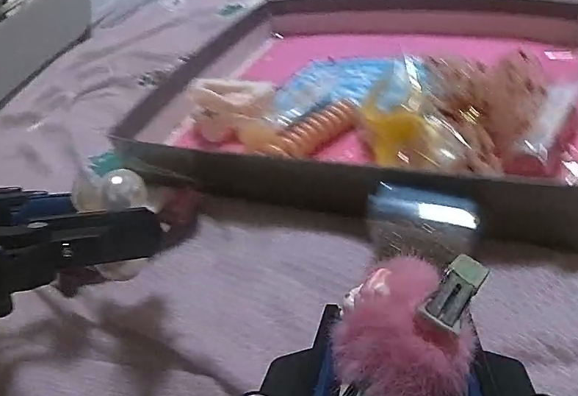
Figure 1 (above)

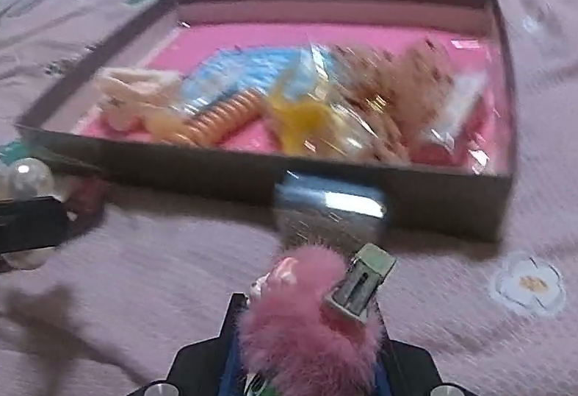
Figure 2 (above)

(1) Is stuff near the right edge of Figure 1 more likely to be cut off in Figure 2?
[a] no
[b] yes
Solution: [a]
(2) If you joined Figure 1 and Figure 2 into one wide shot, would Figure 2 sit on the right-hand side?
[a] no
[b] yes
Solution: [b]
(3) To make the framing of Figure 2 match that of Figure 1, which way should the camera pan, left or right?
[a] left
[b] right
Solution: [a]
